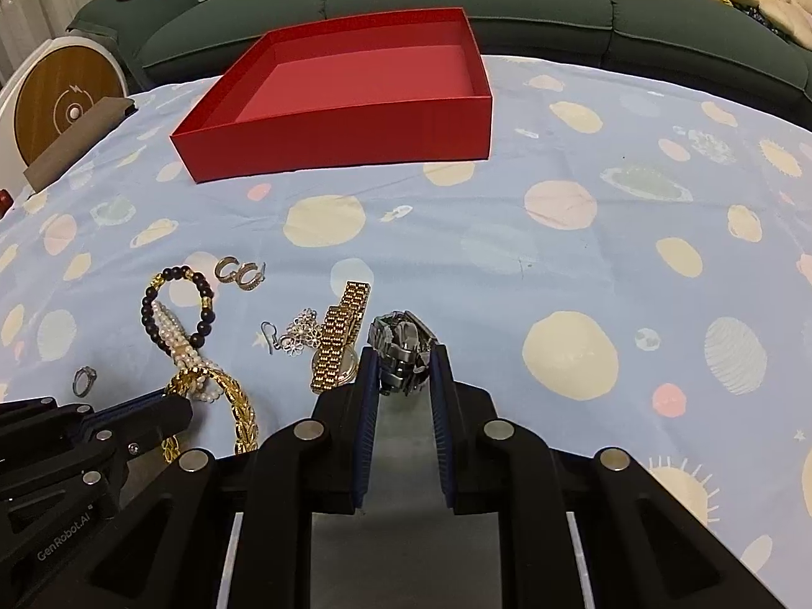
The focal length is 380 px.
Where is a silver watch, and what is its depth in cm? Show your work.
Position in the image: (403, 346)
Opposite edges: (394, 311), (414, 390)
Apparent size = √((414 − 394)² + (390 − 311)²) = 81 px
True size ≈ 3.1 cm
Distance from the camera = focal length × true size / apparent size = 380 × 3.1 / 81 = 14.5 cm
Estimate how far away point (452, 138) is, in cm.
24.5
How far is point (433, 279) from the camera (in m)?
0.200
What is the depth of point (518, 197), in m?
0.233
